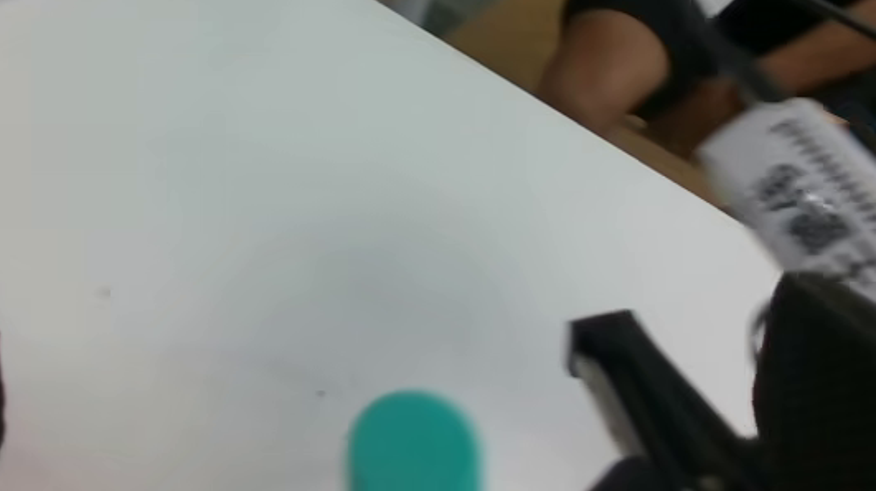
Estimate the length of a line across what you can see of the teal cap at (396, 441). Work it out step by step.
Real size ≈ 1.9 cm
Edges: (348, 441), (477, 441)
Size in pixels = 477 - 348 = 129 px
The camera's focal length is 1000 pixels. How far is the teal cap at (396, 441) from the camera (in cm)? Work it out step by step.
Depth = focal length * real size / size in pixels = 1000 * 1.9 / 129 = 14.7 cm
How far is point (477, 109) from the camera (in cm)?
68.9
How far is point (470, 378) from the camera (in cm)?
52.1
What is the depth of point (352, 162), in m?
0.62
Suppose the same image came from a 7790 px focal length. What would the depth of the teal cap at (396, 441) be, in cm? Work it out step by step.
Depth = focal length * real size / size in pixels = 7790 * 1.9 / 129 = 114.7 cm
